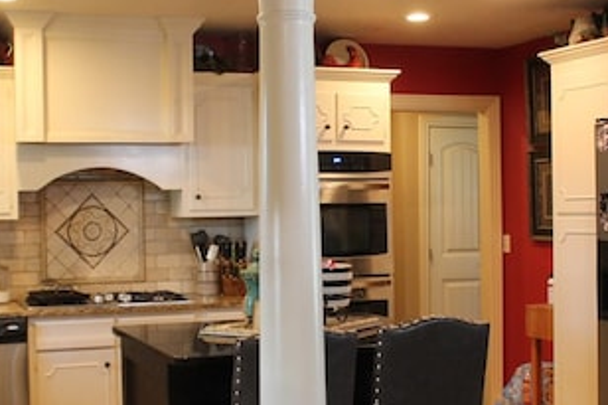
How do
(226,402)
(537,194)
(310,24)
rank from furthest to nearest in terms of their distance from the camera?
1. (537,194)
2. (226,402)
3. (310,24)

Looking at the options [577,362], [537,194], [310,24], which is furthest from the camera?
[537,194]

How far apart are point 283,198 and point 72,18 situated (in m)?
3.25

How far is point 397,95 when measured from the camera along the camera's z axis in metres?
6.88

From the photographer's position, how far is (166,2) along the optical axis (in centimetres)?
545

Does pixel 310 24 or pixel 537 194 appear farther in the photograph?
pixel 537 194

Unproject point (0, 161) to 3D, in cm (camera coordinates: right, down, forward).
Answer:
(-163, -22, 574)

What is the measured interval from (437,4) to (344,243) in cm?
147

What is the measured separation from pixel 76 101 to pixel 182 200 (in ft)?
2.80

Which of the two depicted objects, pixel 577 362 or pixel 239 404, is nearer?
pixel 239 404

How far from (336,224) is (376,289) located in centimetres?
48

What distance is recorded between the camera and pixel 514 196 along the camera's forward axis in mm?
6960

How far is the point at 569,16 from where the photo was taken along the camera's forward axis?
6.09 m

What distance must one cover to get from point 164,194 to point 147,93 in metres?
0.76

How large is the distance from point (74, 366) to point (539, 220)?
299cm

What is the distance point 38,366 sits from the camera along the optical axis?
18.0 feet

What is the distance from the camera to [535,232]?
6.71m

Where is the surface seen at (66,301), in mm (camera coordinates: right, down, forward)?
(-1297, 538, 5773)

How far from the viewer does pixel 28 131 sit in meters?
5.64

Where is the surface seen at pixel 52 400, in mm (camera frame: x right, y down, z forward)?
(-1320, 1035, 5527)

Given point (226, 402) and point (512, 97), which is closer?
point (226, 402)

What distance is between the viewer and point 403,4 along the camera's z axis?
566 cm

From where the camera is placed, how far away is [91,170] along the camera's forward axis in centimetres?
624
